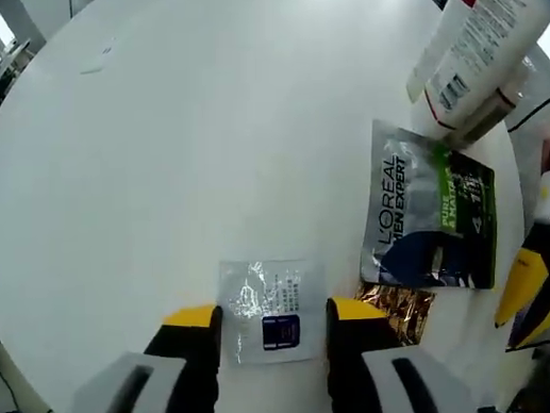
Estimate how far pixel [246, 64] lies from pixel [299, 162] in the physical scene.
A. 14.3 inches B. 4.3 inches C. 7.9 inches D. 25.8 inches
B. 4.3 inches
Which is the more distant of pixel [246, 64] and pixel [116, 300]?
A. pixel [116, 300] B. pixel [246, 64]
B. pixel [246, 64]
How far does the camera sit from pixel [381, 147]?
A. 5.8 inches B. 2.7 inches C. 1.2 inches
A. 5.8 inches
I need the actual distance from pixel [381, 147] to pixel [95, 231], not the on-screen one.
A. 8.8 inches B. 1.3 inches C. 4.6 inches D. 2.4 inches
A. 8.8 inches
